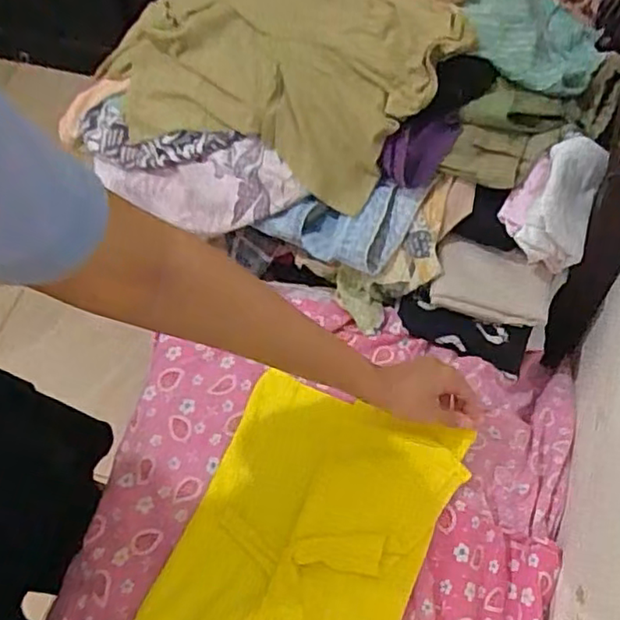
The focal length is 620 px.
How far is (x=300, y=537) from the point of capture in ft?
1.796

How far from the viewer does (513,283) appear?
2.322ft

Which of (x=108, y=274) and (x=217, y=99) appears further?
(x=217, y=99)

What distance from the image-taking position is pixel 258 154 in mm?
778

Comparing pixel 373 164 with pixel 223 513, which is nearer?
pixel 223 513

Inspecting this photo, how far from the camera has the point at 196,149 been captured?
2.661 ft

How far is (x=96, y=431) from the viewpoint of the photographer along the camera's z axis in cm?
78.4

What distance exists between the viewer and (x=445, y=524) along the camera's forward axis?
1.911 ft

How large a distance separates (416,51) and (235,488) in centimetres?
48.6

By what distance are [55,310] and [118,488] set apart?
770 millimetres

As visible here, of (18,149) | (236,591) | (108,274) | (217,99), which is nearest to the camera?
(18,149)

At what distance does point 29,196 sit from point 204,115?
1.681 feet

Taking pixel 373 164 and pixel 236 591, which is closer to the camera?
pixel 236 591

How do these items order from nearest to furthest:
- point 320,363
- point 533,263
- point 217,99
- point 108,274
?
point 108,274
point 320,363
point 533,263
point 217,99

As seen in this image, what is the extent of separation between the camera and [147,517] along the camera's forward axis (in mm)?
620

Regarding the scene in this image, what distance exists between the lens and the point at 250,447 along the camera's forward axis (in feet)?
2.013

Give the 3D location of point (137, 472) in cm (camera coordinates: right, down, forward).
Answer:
(-17.7, 16.9, 64.9)

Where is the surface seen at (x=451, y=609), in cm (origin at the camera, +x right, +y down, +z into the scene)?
(13.3, 28.3, 54.8)

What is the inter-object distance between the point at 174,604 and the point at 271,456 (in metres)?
0.161

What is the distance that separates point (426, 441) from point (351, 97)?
38.6 cm

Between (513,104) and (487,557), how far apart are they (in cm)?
49.2

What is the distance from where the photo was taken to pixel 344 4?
76.3 centimetres

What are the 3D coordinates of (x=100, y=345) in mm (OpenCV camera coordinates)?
(-426, 80, 1348)
